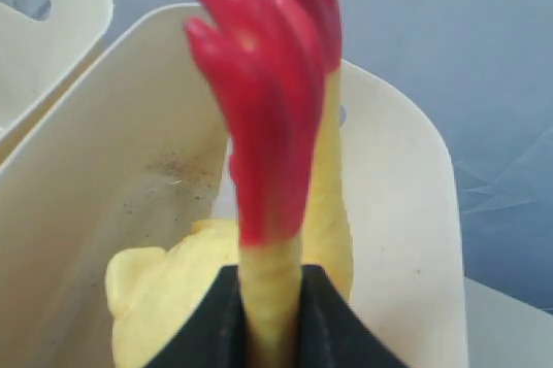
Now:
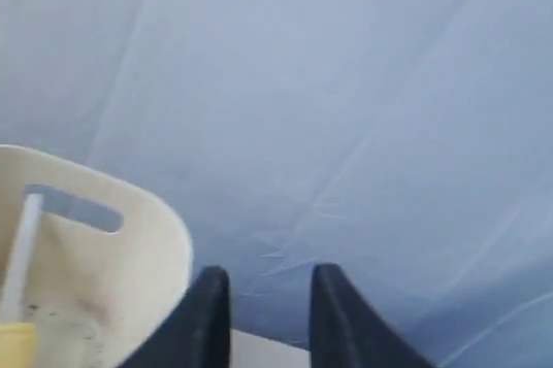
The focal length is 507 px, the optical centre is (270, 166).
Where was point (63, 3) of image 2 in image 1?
out of view
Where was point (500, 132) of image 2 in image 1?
out of view
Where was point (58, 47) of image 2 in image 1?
out of view
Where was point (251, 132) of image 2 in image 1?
[492, 26]
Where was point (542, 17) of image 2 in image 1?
out of view
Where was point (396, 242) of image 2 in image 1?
out of view
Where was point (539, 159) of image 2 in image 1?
out of view
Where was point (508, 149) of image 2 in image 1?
out of view
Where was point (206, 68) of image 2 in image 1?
out of view
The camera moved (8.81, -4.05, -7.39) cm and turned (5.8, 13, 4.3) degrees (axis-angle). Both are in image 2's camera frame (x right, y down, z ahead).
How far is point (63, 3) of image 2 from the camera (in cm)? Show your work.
Match in image 1: out of view, so can't triangulate
Depth by eye ≈ 43.7 cm
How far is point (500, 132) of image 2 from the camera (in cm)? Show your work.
Match in image 1: out of view, so can't triangulate
Depth by eye ≈ 48.6 cm
